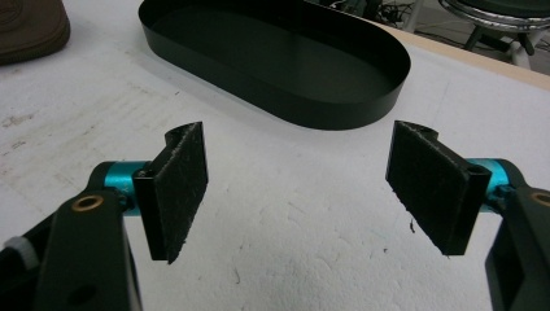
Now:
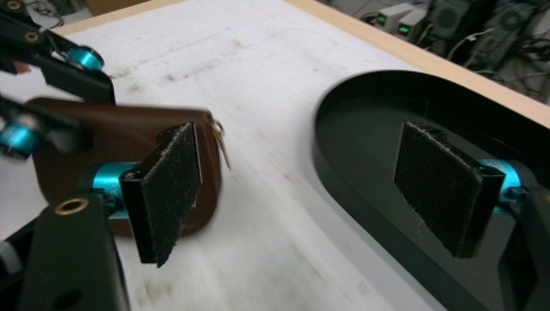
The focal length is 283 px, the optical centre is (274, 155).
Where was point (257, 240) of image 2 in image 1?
[102, 84]
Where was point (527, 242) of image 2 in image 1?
on the gripper
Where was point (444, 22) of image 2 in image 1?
out of view
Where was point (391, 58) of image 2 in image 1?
out of view
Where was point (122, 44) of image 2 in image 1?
out of view
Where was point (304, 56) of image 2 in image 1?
out of view
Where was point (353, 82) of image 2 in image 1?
out of view
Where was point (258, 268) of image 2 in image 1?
[103, 96]
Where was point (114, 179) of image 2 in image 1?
on the gripper
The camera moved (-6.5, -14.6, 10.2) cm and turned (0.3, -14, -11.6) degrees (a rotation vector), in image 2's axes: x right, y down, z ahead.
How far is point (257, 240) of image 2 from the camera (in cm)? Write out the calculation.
Match in image 1: (102, 84)
Lens distortion: small
Without the rotation = (102, 84) rotated by (-0.3, 14, 11.6) degrees = (201, 69)
Disparity in y = 69 - 240 = -171 px
Pixels from centre = 69 - 155 = -86 px
Depth = (focal length × move down - pixels from centre × move ahead) / disparity = (283 × (-14.6) - (-86) × 10.2) / (-171) = (-4131.8 - (-877.2)) / (-171) = -3254.6 / (-171) = 19.0 cm
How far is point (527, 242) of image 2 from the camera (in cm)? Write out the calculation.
Match in image 1: it moves with the camera, so can't triangulate
Depth by eye ≈ 6.5 cm
